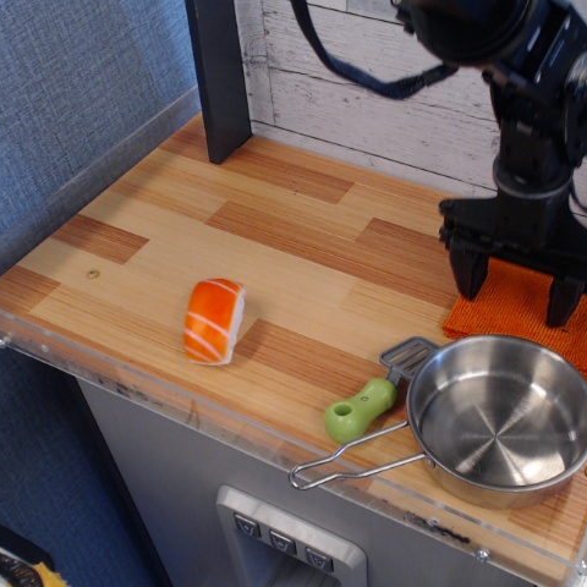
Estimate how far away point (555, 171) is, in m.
0.369
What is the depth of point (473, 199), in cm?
43.1
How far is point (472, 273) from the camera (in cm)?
44.6
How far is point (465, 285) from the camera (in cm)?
45.9
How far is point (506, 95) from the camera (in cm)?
36.2
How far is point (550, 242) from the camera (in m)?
0.406
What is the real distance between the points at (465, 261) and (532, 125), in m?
0.111
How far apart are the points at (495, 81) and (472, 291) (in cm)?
15.0
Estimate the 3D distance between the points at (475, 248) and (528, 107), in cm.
10.0
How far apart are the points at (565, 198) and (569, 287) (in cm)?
5.0
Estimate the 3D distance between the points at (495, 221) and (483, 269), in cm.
5.5
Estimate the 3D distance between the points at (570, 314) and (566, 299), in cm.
1.6
